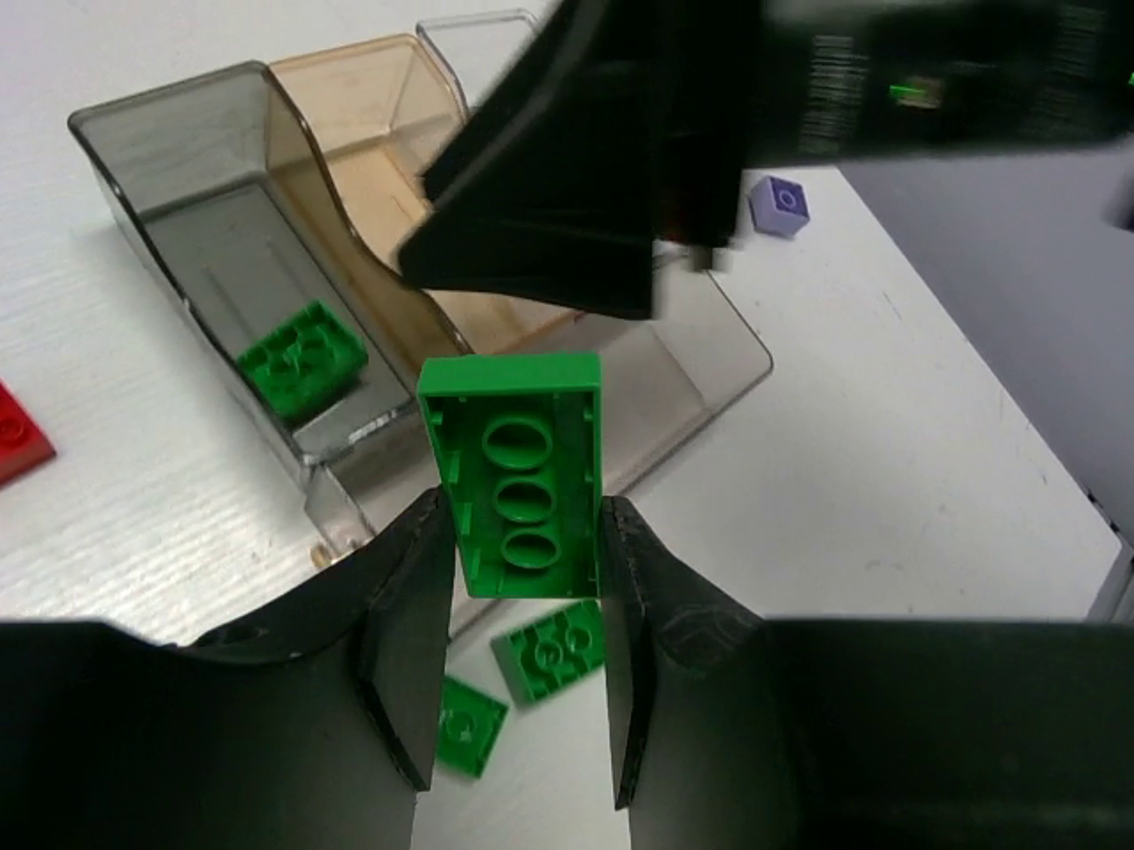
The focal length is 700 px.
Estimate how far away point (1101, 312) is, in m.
0.527
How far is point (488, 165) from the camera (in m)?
0.181
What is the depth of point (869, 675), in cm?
3.2
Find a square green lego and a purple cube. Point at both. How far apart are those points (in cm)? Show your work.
Square green lego: pixel (473, 716), depth: about 28.8 cm
Purple cube: pixel (776, 202), depth: about 47.5 cm
Offset across the image: about 33.2 cm
Depth offset = 47.5 - 28.8 = 18.7 cm
Straight-line distance = sqrt(offset across the image^2 + depth offset^2) = sqrt(33.2^2 + 18.7^2) = 38.1 cm
